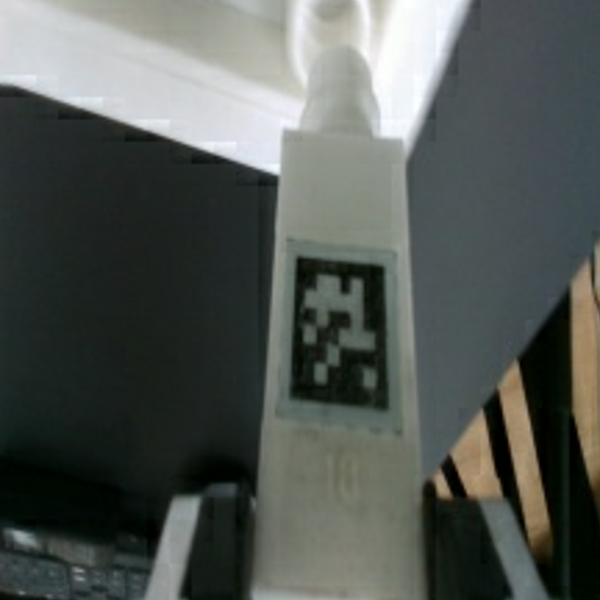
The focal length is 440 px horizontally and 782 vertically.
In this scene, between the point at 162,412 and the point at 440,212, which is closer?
the point at 440,212

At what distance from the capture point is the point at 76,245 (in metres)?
0.275

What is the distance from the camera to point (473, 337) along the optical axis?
1.054 feet

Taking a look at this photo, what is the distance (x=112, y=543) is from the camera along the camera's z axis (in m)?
0.426

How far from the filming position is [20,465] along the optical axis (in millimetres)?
410

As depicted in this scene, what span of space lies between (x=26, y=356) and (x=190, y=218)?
0.529 ft

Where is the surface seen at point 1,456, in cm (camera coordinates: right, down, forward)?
(-27.1, 8.0, 40.4)

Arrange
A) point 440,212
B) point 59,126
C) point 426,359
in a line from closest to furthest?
1. point 59,126
2. point 440,212
3. point 426,359

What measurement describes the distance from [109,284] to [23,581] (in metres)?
0.330

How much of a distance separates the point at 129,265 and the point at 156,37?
12.6cm

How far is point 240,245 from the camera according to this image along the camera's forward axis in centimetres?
27.5

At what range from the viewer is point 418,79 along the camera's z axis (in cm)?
18.3

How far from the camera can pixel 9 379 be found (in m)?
0.344

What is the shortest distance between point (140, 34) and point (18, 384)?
251 mm

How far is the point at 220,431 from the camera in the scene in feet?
1.267

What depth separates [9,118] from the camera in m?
0.230

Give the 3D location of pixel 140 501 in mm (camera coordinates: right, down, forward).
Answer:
(-162, 115, 451)

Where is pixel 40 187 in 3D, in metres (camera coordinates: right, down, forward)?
(-0.147, -0.036, 0.252)

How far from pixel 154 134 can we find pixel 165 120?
44 millimetres

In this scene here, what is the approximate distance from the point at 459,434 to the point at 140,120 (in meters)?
0.310

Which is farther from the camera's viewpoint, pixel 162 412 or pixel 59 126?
pixel 162 412

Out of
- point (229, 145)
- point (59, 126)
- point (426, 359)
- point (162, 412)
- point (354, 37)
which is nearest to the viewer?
point (354, 37)
